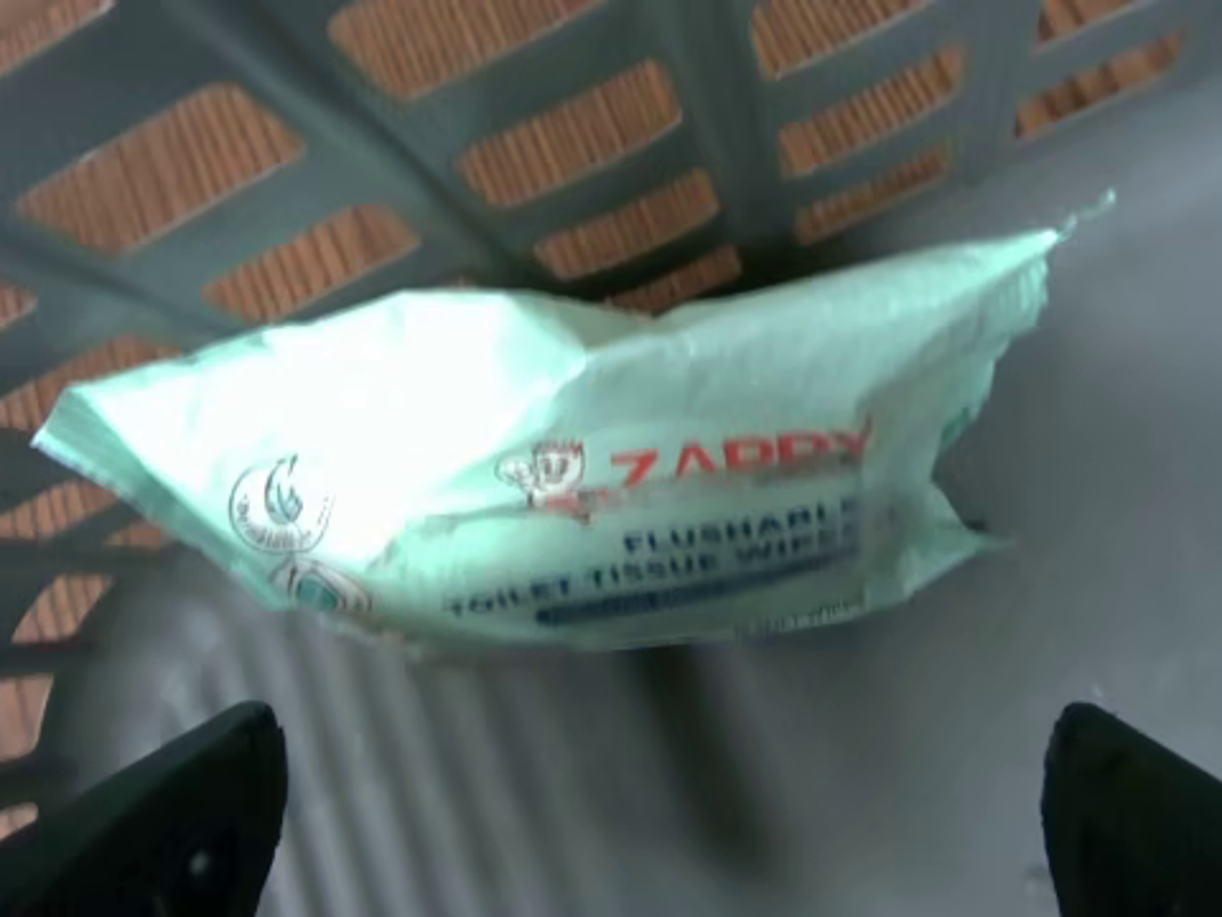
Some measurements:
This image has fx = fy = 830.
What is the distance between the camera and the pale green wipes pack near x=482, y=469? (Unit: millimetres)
109 millimetres
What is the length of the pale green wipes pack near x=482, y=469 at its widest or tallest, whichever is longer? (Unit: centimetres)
11.3 centimetres
